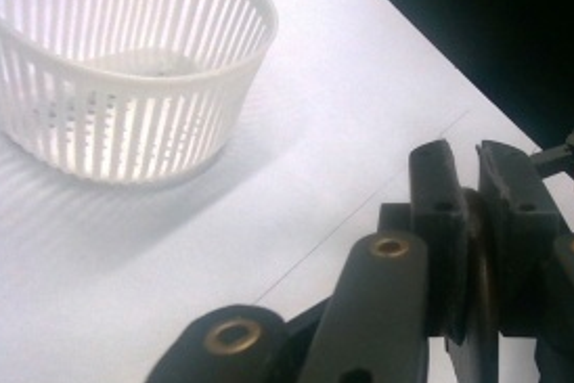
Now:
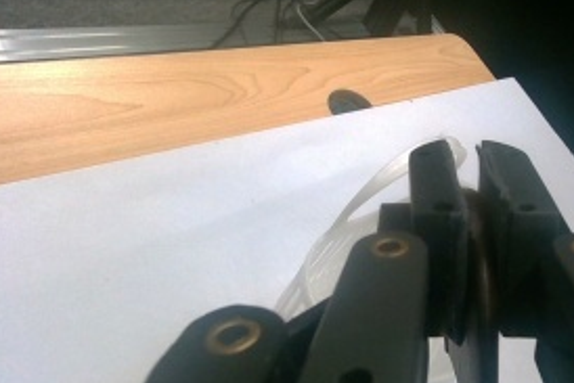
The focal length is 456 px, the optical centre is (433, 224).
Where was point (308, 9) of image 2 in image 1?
out of view
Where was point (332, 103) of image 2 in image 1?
out of view
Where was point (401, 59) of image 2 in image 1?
out of view
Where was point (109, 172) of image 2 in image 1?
out of view
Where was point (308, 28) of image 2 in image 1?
out of view
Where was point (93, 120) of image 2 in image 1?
out of view
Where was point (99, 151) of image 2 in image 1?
out of view
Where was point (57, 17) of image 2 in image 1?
out of view
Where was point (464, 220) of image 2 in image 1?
on the gripper
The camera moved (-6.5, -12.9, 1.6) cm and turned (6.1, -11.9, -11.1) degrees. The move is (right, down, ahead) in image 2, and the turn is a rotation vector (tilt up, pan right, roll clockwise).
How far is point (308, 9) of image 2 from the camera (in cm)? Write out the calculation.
Match in image 1: out of view, so can't triangulate
Depth by eye: about 142.3 cm
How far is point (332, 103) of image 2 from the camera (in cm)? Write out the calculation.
Match in image 1: out of view, so can't triangulate
Depth by eye: about 42.3 cm
